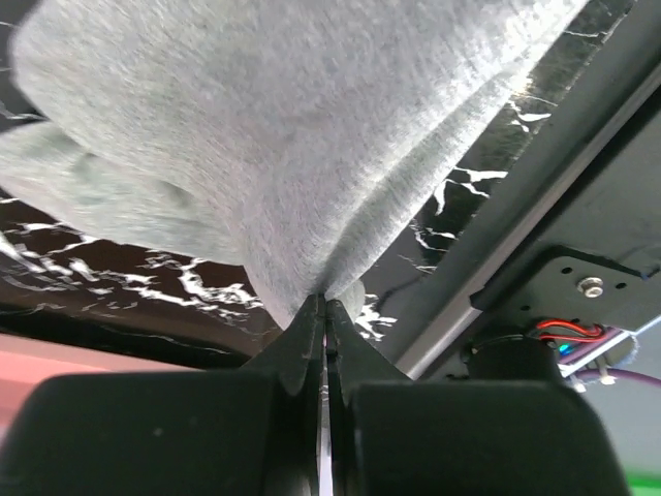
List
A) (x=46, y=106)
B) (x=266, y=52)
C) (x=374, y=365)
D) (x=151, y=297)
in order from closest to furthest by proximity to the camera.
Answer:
(x=374, y=365) < (x=266, y=52) < (x=46, y=106) < (x=151, y=297)

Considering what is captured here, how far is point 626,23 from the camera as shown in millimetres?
158

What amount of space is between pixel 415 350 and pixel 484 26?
256 mm

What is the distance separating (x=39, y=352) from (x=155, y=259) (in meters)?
0.15

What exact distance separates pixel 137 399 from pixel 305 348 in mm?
61

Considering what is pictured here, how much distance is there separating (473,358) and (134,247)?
0.798 feet

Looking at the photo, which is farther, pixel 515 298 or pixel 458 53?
pixel 515 298

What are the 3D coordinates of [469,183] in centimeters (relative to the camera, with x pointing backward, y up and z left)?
(-21.4, 3.6, -7.3)

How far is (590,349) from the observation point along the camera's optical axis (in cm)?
32.0

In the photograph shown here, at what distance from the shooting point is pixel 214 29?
0.510 ft

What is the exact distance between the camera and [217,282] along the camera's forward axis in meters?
0.28

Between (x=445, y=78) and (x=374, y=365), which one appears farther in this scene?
(x=445, y=78)

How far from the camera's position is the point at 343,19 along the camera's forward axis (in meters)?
0.15

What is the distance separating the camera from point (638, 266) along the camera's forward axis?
24.4 centimetres

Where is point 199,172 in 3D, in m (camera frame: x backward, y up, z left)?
(-0.201, 0.040, 0.066)

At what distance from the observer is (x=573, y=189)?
217 mm

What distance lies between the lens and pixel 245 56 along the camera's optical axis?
16.4 cm

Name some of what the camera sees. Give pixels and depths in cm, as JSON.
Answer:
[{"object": "cloth", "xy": [290, 133], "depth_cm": 18.0}]
